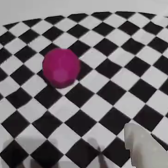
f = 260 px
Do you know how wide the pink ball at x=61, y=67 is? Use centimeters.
I'd say 3.4 cm.

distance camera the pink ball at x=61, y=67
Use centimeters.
Its depth is about 20.7 cm.

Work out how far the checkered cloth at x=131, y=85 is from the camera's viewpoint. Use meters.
Close to 0.232 m.

